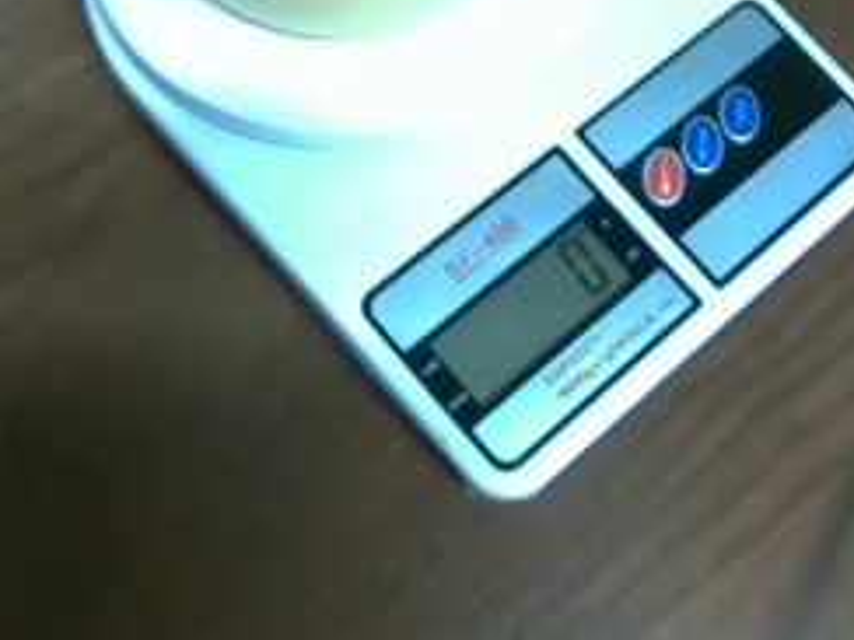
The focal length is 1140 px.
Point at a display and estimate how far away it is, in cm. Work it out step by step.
Location: (568, 278)
Edge pixels: (456, 374), (607, 249)
Span in pixels = √((607 − 456)² + (374 − 249)²) = 196 px
Actual span ≈ 5.0 cm
Distance from the camera = focal length × actual span ÷ span in pixels = 1140 × 5.0 ÷ 196 = 29.1 cm
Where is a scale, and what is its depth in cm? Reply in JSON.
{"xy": [530, 176], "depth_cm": 28.9}
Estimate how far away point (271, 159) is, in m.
0.287
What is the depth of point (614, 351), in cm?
27.8
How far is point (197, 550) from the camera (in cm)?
27.0
